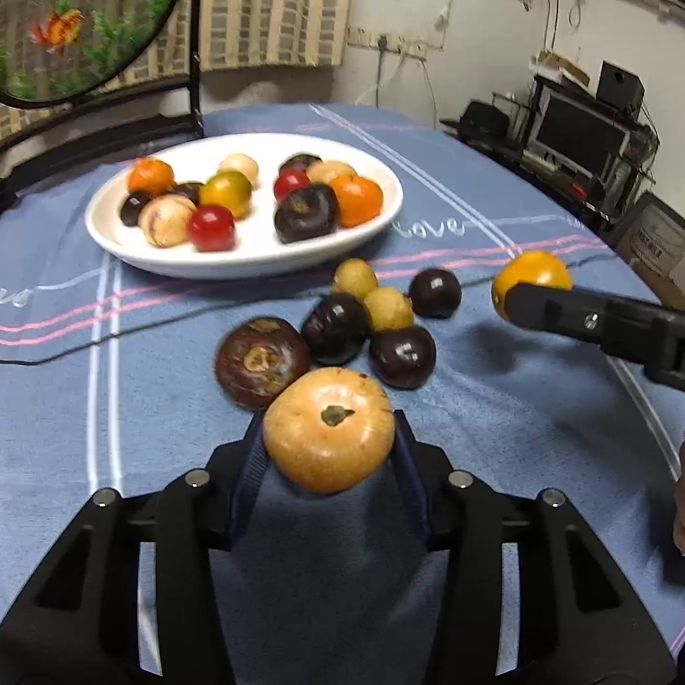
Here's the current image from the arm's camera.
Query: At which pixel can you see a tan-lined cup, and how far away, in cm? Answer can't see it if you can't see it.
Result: can't see it
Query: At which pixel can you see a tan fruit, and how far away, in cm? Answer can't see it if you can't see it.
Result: 328,430, 9.9 centimetres
